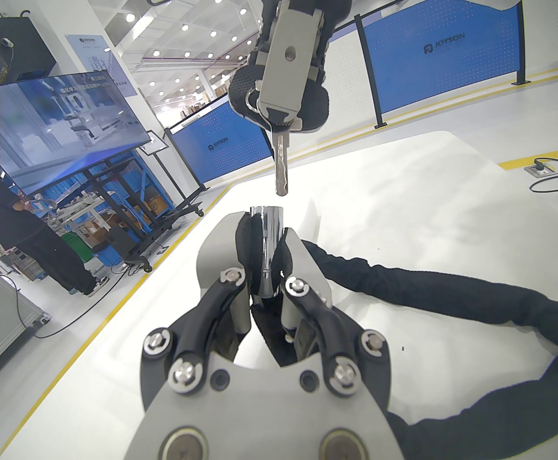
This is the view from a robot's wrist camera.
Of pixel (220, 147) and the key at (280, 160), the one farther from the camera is pixel (220, 147).
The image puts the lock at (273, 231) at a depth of 0.11 m.
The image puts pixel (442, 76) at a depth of 2.04 m.
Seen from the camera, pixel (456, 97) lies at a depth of 2.13 m.
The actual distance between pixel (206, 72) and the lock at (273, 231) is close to 6.10 m.
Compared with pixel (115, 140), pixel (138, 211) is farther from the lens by 0.58 m.
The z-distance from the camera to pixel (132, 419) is 0.18 m.
